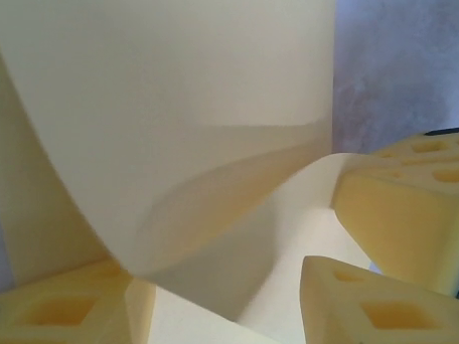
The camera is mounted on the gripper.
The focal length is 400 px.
### Report the sheet at (153,53)'s offset above or below the gripper's aim line in the gripper's frame.
A correction of 0.050 meters up.

### can u tell if the sheet at (153,53) is left or right of gripper
I'm going with left.

### how far is the sheet at (153,53) in front of gripper along the direction its pointing
It's 0.012 meters.

